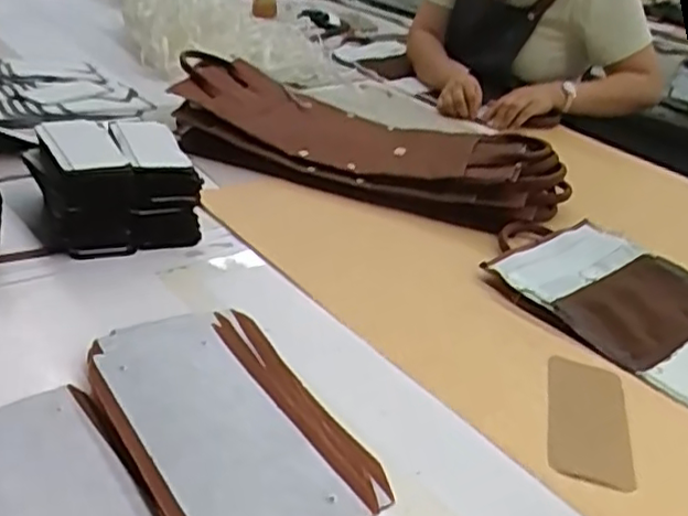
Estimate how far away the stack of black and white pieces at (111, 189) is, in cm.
84.1
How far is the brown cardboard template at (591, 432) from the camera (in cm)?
65.0
